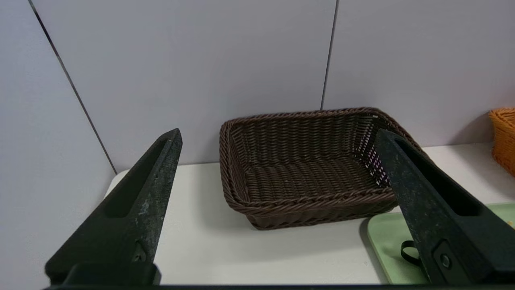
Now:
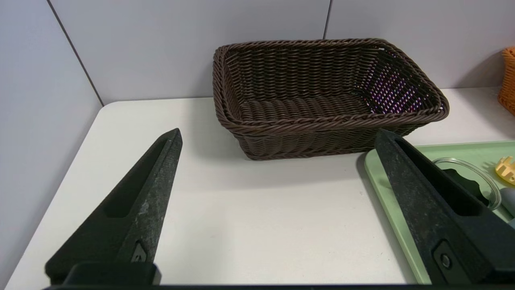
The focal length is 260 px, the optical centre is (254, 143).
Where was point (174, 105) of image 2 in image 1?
[183, 173]
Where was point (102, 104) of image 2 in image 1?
[115, 172]
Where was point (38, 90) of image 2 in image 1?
[60, 173]
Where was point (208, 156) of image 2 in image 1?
[216, 227]
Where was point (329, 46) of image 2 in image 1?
[327, 116]
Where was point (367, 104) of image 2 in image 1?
[366, 166]
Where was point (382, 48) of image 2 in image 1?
[376, 116]
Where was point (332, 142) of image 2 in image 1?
[335, 213]
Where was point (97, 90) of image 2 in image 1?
[111, 160]
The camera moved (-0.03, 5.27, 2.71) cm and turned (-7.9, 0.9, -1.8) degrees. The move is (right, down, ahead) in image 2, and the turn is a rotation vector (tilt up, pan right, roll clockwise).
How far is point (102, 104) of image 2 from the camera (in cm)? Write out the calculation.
Match in image 1: (115, 172)
Lens distortion: small
Without the rotation = (115, 172) rotated by (7.9, -0.9, 1.8) degrees = (110, 132)
Shift in y = 132 − 104 = 28 px
Pixels from centre = 132 − 143 = -11 px
Depth = (focal length × move down − pixels from centre × move ahead) / shift = (260 × 5.27 − (-11) × 2.71) / 28 = (1370.2 − (-29.81)) / 28 = 1400.01 / 28 = 50.0 cm
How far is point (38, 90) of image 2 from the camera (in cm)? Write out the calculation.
Match in image 1: (60, 173)
Lens distortion: small
Without the rotation = (60, 173) rotated by (7.9, -0.9, 1.8) degrees = (54, 131)
Shift in y = 131 − 90 = 41 px
Pixels from centre = 131 − 143 = -12 px
Depth = (focal length × move down − pixels from centre × move ahead) / shift = (260 × 5.27 − (-12) × 2.71) / 41 = (1370.2 − (-32.52)) / 41 = 1402.72 / 41 = 34.2 cm
